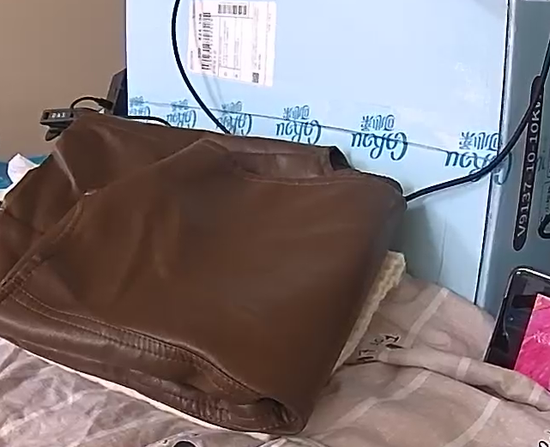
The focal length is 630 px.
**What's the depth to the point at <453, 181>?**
Its depth is about 394 mm.

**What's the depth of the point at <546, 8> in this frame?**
Roughly 354 mm from the viewpoint.

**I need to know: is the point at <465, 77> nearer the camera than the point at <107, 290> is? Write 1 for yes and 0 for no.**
0

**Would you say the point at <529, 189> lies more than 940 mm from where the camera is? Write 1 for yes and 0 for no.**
0

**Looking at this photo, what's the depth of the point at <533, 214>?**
Roughly 413 mm from the viewpoint.

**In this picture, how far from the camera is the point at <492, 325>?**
Looks like 383 mm.

